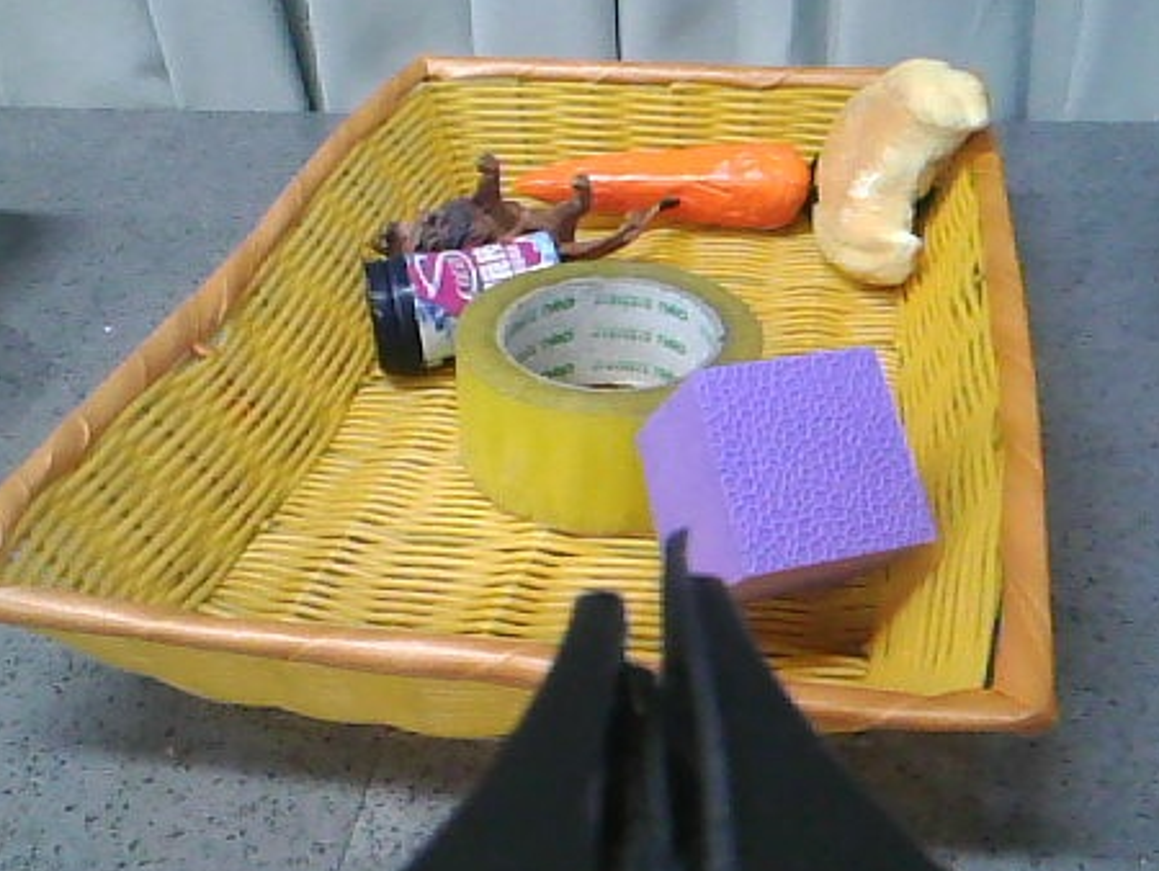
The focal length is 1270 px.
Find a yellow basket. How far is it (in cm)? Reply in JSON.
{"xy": [153, 452], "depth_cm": 41.4}
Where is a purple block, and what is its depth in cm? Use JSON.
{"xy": [791, 472], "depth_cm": 35.4}
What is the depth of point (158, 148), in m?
0.750
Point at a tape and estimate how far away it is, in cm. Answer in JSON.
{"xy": [575, 390], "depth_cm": 41.9}
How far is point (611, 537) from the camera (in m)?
0.431
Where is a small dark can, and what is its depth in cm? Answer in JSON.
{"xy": [446, 295], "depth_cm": 50.0}
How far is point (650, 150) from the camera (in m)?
0.631
